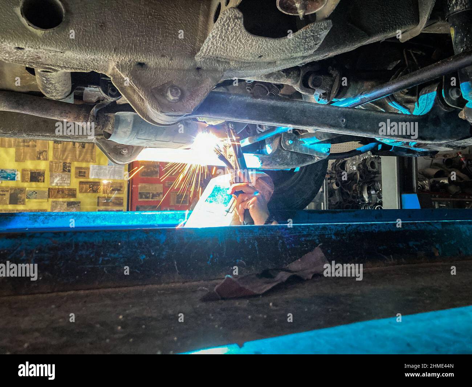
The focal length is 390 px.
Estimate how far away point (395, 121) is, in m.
0.823
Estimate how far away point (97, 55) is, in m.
0.588
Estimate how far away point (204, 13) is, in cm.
60.8
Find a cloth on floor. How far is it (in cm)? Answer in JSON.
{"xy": [268, 278], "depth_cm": 73.2}
